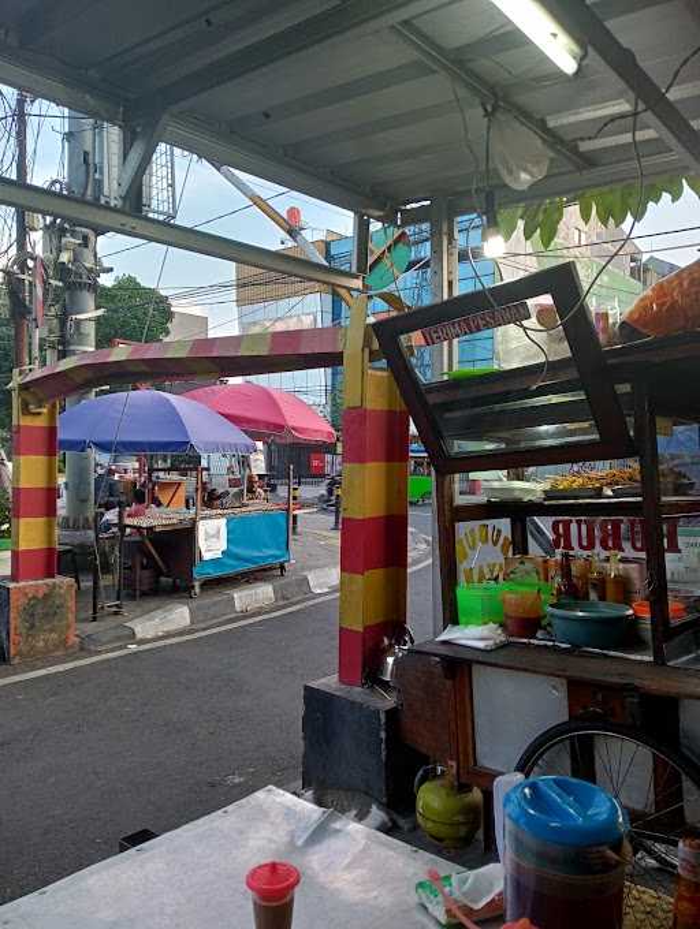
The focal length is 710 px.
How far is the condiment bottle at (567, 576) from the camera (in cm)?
351.8
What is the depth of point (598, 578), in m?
3.482
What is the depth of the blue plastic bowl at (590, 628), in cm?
295.9
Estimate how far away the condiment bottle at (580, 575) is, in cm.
353.9
